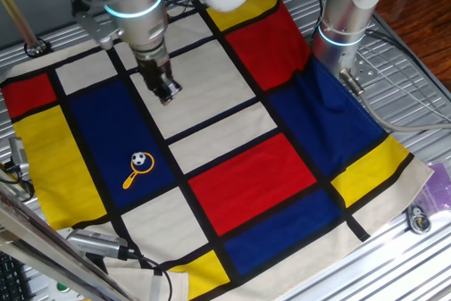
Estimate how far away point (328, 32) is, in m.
1.069
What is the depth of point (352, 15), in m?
0.989
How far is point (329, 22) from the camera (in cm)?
104.5
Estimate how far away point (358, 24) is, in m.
1.019
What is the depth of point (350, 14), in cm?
98.8
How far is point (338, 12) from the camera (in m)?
1.000
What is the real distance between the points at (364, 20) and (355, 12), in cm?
5.0
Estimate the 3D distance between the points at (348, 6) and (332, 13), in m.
0.054
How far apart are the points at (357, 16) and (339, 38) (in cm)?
8.4
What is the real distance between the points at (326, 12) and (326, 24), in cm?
3.1
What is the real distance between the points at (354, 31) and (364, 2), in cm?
10.0
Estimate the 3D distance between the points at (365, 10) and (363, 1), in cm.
3.9
